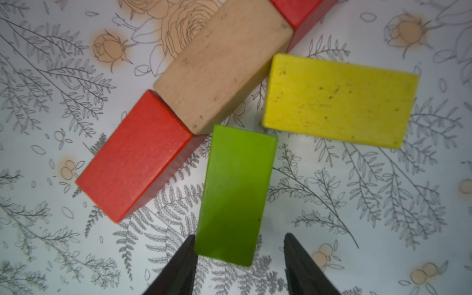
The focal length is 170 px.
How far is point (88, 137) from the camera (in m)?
0.112
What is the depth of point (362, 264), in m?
0.107
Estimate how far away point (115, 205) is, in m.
0.083
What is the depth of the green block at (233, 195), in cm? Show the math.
Real span ~ 2.9 cm
Edge pixels: (204, 189), (264, 202)
Span in pixels = sqrt((264 - 204)**2 + (202 - 189)**2) = 61 px
Depth = focal length * real span / span in pixels = 170 * 2.9 / 61 = 8.1 cm
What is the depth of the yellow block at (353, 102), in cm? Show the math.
Real span ~ 6.0 cm
Edge pixels: (268, 89), (409, 112)
Span in pixels = sqrt((409 - 268)**2 + (112 - 89)**2) = 143 px
Depth = focal length * real span / span in pixels = 170 * 6.0 / 143 = 7.1 cm
